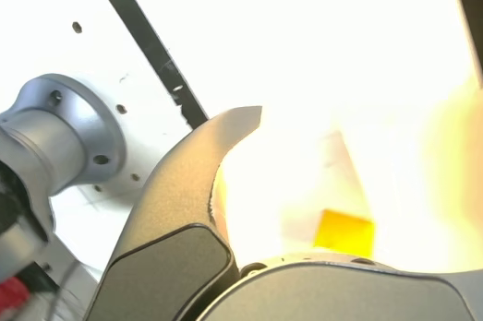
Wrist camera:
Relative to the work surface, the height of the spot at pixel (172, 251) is 16.5 cm.
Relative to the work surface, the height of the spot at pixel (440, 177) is 0.0 cm.
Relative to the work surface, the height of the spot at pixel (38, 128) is 4.0 cm.
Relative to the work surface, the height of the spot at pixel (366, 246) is 1.8 cm.
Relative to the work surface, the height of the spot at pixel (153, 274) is 17.1 cm.
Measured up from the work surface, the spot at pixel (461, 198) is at 0.0 cm.
